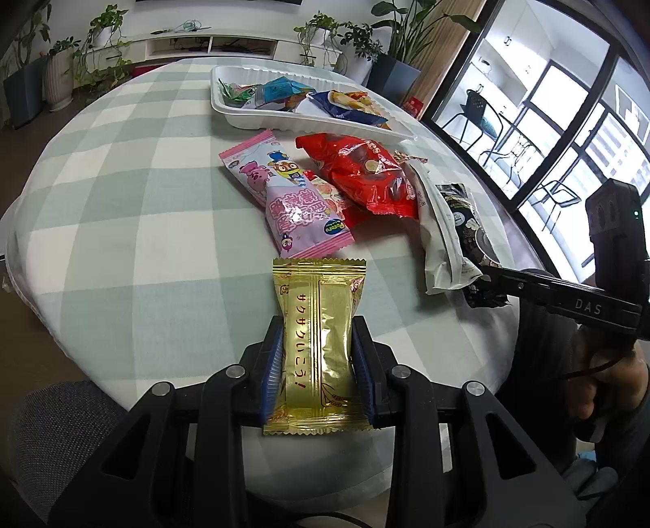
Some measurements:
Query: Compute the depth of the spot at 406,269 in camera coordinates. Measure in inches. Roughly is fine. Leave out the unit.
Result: 7
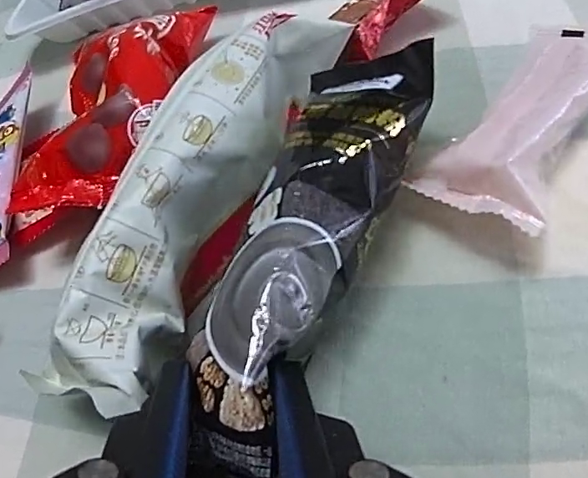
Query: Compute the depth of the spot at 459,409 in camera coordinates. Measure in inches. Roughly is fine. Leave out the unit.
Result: 5
